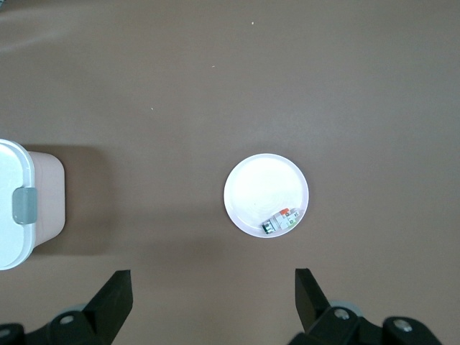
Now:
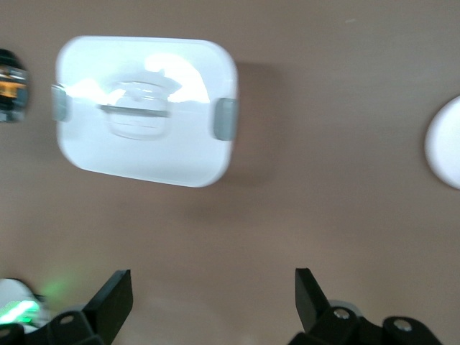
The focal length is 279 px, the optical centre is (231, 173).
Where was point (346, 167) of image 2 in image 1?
[168, 227]
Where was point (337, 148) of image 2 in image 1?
[158, 212]
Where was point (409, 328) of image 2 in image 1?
on the gripper
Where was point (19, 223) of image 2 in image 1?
out of view
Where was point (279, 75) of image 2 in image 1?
[101, 154]
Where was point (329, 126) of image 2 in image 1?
[149, 193]
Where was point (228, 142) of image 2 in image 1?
[33, 224]
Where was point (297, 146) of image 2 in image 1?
[125, 214]
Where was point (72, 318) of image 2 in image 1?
on the gripper
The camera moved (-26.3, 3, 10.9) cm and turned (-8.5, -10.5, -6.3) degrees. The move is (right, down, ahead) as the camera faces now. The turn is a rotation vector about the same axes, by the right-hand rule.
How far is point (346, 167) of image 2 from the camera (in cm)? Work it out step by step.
Same point in image 1: (168, 227)
Lens distortion: small
With the camera's turn undone = (168, 227) rotated by (8.5, 10.5, 6.3) degrees = (218, 180)
Disparity in x = 218 - 346 = -128 px
Pixels from centre = 218 - 231 = -13 px
Depth = (focal length · move right - pixels from centre · move ahead) / disparity = (279 · (-26.3) - (-13) · 10.9) / (-128) = (-7337.7 - (-141.7)) / (-128) = -7196 / (-128) = 56.2 cm
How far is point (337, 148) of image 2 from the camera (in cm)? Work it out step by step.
Same point in image 1: (158, 212)
Lens distortion: small
With the camera's turn undone = (158, 212) rotated by (8.5, 10.5, 6.3) degrees = (210, 165)
Disparity in x = 210 - 337 = -127 px
Pixels from centre = 210 - 231 = -21 px
Depth = (focal length · move right - pixels from centre · move ahead) / disparity = (279 · (-26.3) - (-21) · 10.9) / (-127) = (-7337.7 - (-228.9)) / (-127) = -7108.8 / (-127) = 56.0 cm
